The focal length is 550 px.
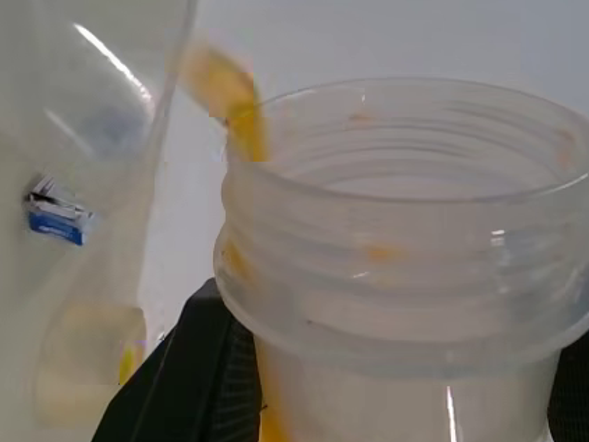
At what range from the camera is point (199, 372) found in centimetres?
6.7

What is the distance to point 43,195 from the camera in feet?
1.245

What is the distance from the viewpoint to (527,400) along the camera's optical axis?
0.245ft

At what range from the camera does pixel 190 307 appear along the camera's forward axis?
77mm

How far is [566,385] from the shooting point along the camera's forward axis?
0.245 ft

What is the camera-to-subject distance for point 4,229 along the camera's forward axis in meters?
0.357

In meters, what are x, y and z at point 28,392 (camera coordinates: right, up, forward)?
(-0.197, -0.128, 0.419)

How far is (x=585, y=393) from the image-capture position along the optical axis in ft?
0.231

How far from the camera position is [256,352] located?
7.7 cm

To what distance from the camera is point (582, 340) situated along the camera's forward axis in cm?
7.2

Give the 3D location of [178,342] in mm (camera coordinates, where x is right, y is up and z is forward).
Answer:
(-15, -16, 71)
